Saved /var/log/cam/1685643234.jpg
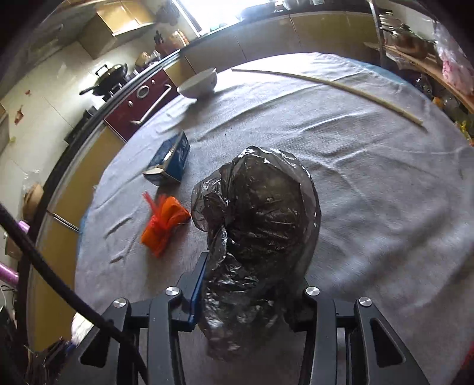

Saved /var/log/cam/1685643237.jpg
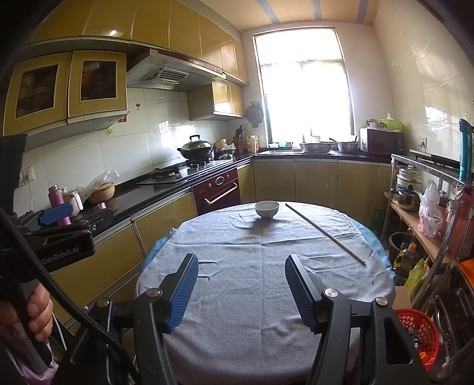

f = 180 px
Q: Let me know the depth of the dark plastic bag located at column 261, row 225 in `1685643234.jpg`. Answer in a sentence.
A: The dark plastic bag located at column 261, row 225 in `1685643234.jpg` sits 9 cm from the camera.
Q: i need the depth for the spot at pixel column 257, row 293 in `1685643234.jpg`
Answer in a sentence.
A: The picture puts the spot at pixel column 257, row 293 in `1685643234.jpg` at a depth of 9 cm.
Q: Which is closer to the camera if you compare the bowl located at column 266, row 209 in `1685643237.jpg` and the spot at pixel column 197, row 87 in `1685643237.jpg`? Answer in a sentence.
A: In the depth comparison of the bowl located at column 266, row 209 in `1685643237.jpg` and the spot at pixel column 197, row 87 in `1685643237.jpg`, the closer one is the bowl located at column 266, row 209 in `1685643237.jpg`.
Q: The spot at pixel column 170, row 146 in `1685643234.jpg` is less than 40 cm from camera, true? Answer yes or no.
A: Yes.
